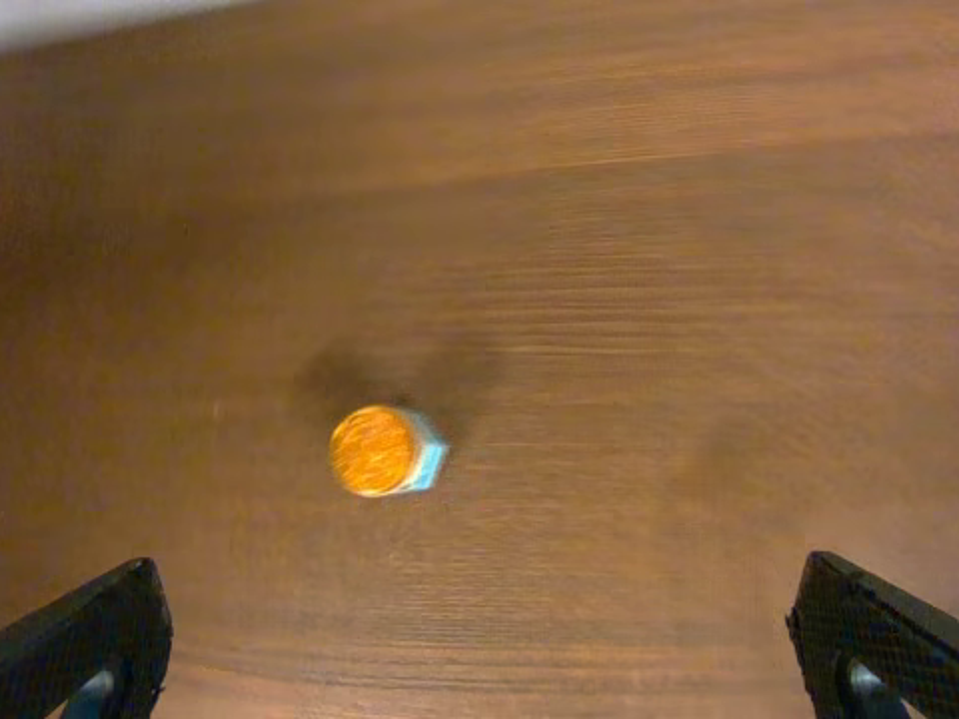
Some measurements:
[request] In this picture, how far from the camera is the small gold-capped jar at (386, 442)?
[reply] 30.4 cm.
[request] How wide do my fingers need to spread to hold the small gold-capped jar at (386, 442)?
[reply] 4.0 cm.
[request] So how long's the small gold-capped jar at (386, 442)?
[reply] 5.9 cm.
